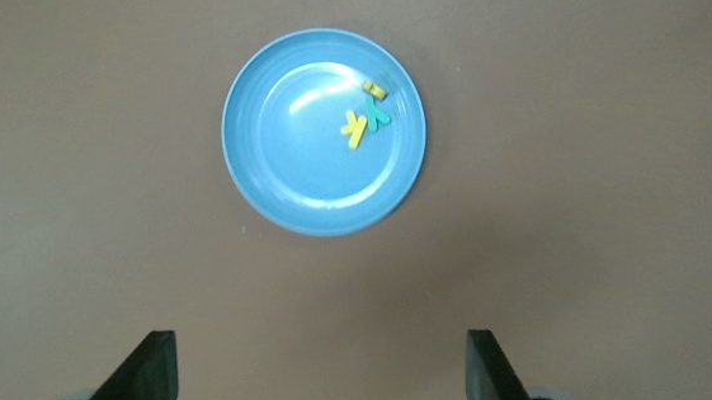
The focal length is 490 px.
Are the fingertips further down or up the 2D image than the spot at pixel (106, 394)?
Up.
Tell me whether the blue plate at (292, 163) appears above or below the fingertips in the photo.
Above.
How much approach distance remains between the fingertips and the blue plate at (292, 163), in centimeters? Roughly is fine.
34
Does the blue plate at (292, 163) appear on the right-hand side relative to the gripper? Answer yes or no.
No.
